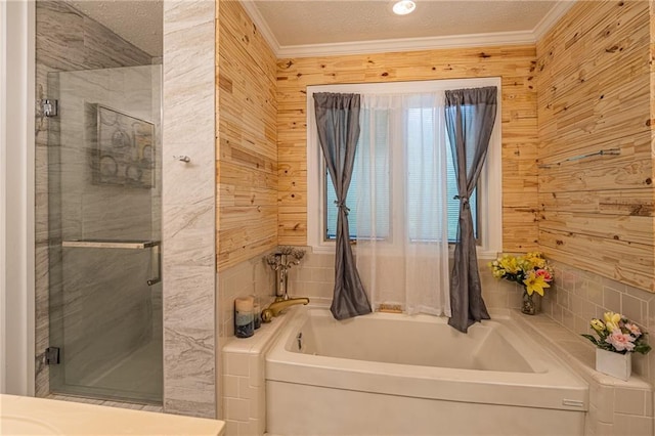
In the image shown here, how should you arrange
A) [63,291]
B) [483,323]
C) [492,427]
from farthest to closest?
1. [483,323]
2. [63,291]
3. [492,427]

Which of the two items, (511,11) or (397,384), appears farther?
(511,11)

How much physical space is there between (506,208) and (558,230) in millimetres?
348

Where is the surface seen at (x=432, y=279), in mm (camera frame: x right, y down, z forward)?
(720, 425, 2164)

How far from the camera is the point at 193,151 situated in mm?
1513

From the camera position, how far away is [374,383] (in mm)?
1509

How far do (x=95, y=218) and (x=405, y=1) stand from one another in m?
2.13

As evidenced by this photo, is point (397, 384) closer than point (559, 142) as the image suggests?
Yes

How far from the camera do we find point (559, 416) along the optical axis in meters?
1.37

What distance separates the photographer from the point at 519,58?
2.12m

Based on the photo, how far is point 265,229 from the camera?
2119mm

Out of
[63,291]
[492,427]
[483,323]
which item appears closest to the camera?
[492,427]

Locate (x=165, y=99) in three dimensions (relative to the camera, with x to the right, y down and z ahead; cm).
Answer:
(-79, -58, 154)

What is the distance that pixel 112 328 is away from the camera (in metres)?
1.83

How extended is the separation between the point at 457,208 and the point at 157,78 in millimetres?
1990

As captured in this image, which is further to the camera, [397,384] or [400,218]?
[400,218]

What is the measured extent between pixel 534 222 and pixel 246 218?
1895 millimetres

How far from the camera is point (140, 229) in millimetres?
1725

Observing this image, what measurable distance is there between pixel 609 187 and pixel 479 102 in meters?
0.94

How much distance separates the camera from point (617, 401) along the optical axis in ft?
4.17

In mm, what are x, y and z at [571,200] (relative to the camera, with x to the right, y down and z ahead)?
(1356, -100, 1753)

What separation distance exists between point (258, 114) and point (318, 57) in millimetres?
709

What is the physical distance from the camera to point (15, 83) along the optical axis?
1487 mm
